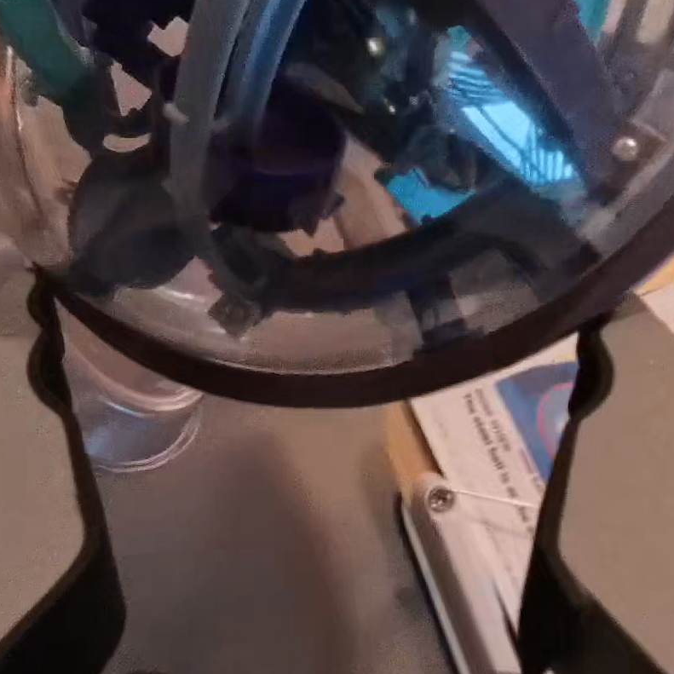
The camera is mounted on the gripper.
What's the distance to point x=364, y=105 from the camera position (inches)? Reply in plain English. Point x=364, y=105 is at a depth of 3.2 in.
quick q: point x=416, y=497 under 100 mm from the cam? No
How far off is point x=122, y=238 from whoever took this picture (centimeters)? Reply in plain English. The camera sees point x=122, y=238 at a depth of 9.0 cm.
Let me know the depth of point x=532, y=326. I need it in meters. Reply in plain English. Looking through the camera, point x=532, y=326 is about 0.102 m away.
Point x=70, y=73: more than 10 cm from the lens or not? No
